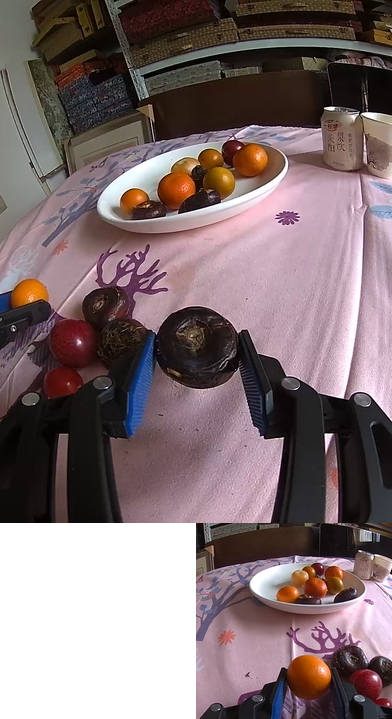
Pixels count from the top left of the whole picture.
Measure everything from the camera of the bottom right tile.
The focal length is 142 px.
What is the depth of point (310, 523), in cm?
93.9
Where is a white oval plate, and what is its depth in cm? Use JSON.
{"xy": [266, 582], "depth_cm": 31.4}
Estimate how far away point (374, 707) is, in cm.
6.4
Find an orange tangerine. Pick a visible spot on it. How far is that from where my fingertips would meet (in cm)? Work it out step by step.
Where the fingertips would meet: pixel (307, 674), depth: about 13.1 cm
Orange tangerine: pixel (309, 676), depth: about 9.7 cm
Ahead = object depth - fingertip depth = 9.7 - 13.1 = -3.4 cm
Right of the fingertips: about 0.1 cm
Down from the fingertips: about -0.7 cm
Distance = sqrt(ahead^2 + right^2 + down^2) = sqrt((-3.4)^2 + 0.1^2 + (-0.7)^2) = 3.5 cm
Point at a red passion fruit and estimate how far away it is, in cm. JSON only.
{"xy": [366, 683], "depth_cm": 12.2}
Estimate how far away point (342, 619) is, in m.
0.24
